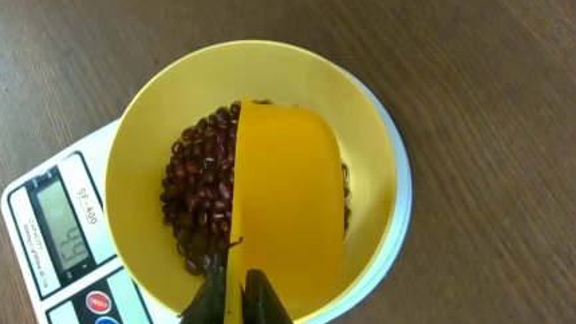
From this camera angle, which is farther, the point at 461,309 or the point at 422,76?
the point at 422,76

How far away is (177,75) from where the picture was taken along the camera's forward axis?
0.627ft

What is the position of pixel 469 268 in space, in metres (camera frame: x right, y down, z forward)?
(0.096, 0.056, 0.248)

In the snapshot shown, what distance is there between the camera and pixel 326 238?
0.12m

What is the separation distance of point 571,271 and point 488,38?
0.460 feet

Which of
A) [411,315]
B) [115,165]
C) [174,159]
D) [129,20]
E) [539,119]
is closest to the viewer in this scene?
[115,165]

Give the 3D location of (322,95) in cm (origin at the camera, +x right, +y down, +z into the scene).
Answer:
(1.5, -3.1, 20.2)

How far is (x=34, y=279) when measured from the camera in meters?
0.23

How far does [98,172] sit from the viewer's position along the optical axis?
24.1cm

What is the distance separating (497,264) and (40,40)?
32.3 centimetres

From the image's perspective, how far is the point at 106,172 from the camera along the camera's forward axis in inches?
7.02

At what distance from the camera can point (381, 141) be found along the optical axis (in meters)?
0.18

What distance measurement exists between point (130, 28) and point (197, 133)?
0.401 ft

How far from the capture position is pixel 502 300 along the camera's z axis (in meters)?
0.24

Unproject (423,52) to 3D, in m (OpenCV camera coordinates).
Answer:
(0.085, -0.069, 0.280)

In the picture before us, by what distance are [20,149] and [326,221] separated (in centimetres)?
24.1

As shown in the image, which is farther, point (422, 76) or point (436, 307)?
point (422, 76)

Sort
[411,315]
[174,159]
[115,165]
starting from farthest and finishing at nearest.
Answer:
[411,315] > [174,159] > [115,165]

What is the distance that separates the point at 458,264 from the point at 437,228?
2.1 cm

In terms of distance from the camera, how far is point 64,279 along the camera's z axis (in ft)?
0.76

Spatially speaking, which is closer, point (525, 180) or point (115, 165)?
point (115, 165)

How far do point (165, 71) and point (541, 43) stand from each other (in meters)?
0.23

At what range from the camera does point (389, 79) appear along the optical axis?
10.84 inches
